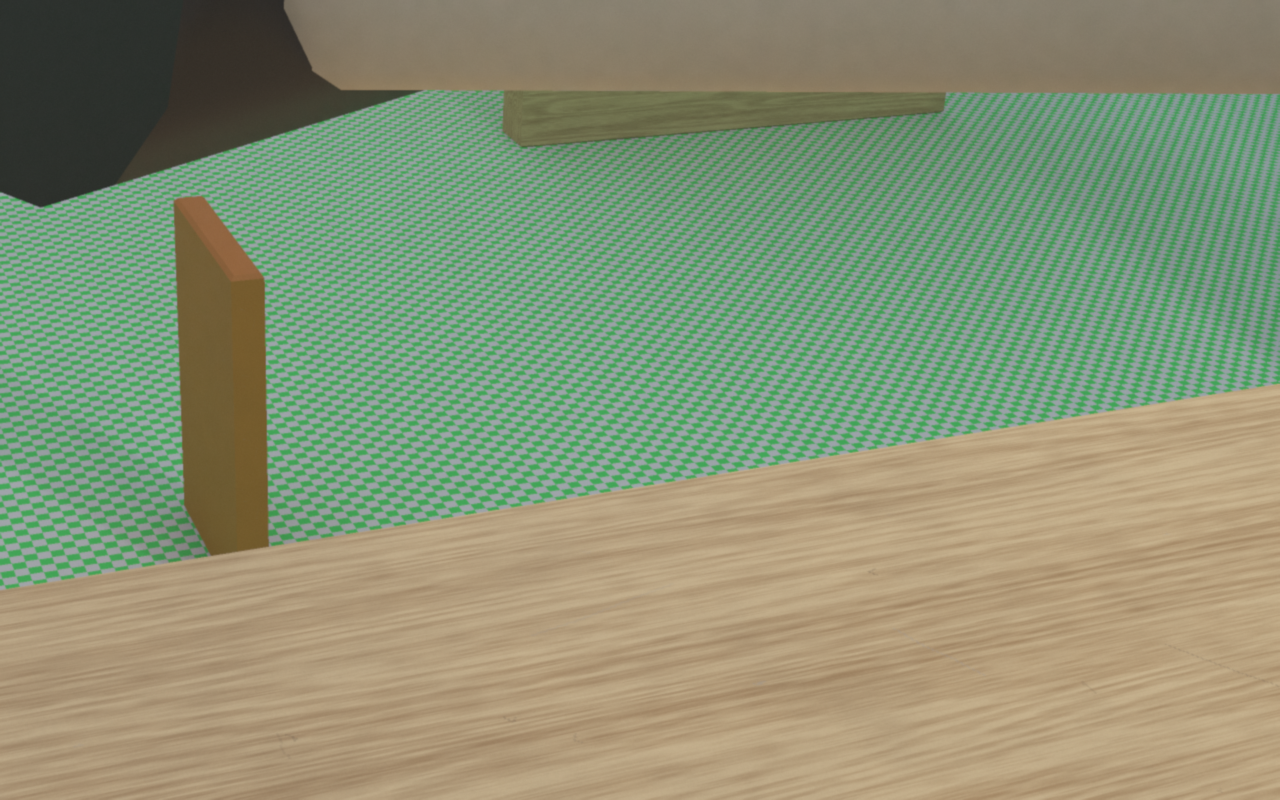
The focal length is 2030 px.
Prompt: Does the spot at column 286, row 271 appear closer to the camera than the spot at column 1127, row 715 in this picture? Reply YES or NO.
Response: NO

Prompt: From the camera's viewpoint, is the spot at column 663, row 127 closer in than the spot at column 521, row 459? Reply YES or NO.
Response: NO

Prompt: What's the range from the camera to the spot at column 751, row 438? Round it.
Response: The spot at column 751, row 438 appears at a camera distance of 2.4 metres.

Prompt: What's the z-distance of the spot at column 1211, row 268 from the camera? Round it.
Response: From where the picture was taken, the spot at column 1211, row 268 is about 3.0 metres away.

